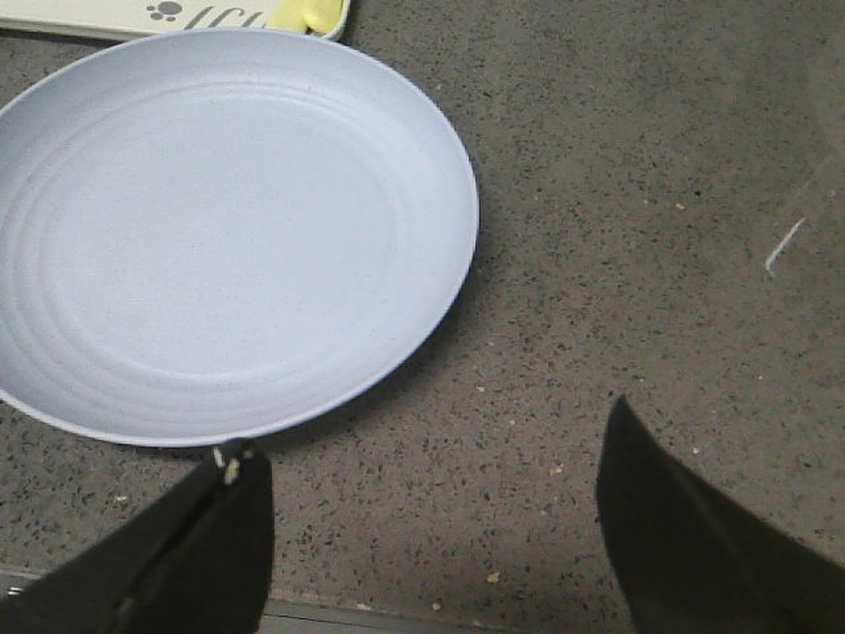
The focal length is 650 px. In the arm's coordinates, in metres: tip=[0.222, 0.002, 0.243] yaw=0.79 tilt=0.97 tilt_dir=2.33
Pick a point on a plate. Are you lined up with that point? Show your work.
Plate: at (239, 210)
Where the gripper would land, going straight down: (417, 615)
Gap right in the picture ≈ -0.085 m
Gap up in the picture ≈ 0.177 m
Picture right, in the arm's axes = (cos(yaw), sin(yaw)) = (cos(0.79), sin(0.79)) = (0.704, 0.710)
Picture up, in the arm's axes = (-sin(yaw), cos(yaw)) = (-0.710, 0.704)
Move = gap right × picture right + gap up × picture up = -0.085 × (0.704, 0.710) + 0.177 × (-0.710, 0.704) = (-0.186, 0.064) m
Goal = tip + move = (0.222, 0.002) + (-0.186, 0.064) = (0.036, 0.066) m
Distance to move = √((-0.186)² + 0.064²) = 0.197 m
Lined up (within 0.02 m)? 0.197 ≥ 0.02, so no
